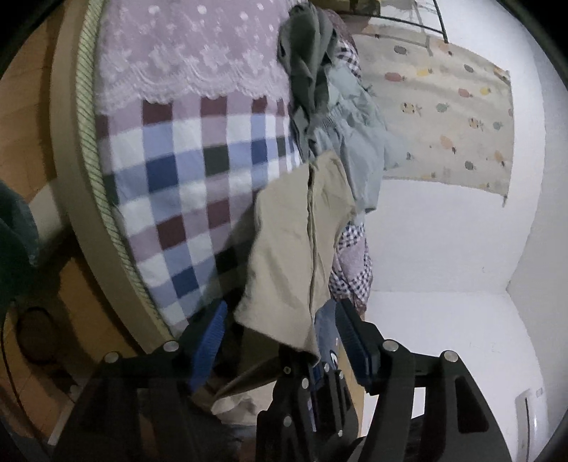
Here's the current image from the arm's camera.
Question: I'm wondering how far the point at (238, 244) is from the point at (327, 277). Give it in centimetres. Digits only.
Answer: 53.5

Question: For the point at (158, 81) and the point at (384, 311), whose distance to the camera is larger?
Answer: point at (384, 311)

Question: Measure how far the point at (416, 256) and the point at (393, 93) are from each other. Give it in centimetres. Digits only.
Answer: 133.8

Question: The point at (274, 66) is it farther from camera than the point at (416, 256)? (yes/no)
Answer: No

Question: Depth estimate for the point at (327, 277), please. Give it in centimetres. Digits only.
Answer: 70.5

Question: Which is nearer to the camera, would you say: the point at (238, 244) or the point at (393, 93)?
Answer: point at (238, 244)

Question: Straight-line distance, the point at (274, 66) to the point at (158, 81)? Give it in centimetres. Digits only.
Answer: 13.0

